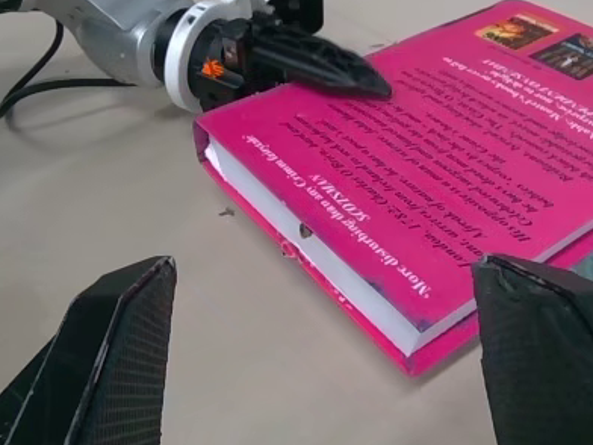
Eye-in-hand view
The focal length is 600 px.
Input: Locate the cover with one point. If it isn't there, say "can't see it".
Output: (457,155)
